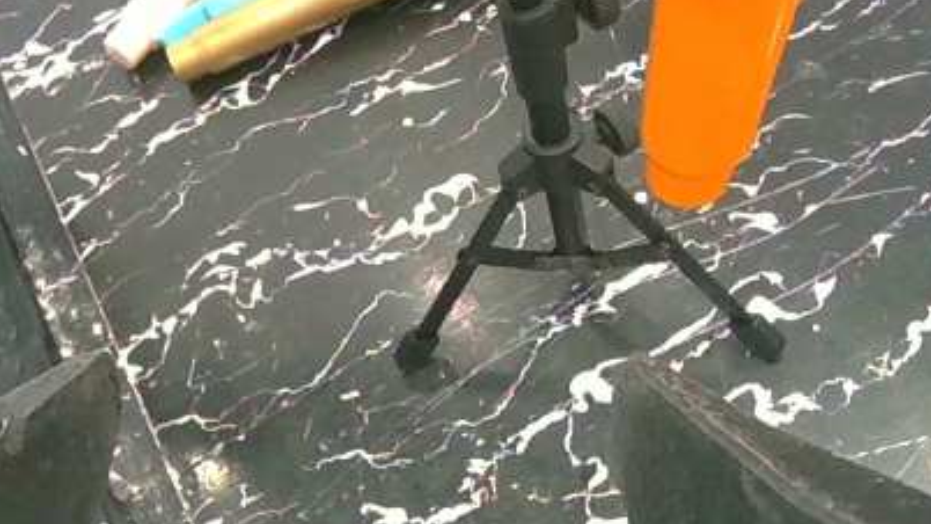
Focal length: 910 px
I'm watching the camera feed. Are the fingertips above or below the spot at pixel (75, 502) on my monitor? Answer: The fingertips appear above the spot at pixel (75, 502) in the shot.
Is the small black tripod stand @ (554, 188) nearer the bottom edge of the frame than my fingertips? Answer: No.
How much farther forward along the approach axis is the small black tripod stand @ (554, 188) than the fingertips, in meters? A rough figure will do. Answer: 0.17 meters along the approach axis.
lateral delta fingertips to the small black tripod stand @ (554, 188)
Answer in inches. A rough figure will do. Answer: 3 inches to the right.
